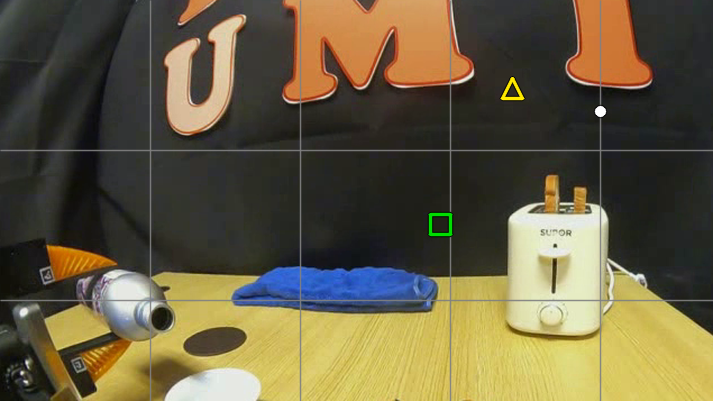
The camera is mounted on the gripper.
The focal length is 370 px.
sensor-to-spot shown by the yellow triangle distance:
49.5 cm
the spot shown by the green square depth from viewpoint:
56.4 cm
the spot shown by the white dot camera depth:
45.2 cm
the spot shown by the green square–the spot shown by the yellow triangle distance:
26.4 cm
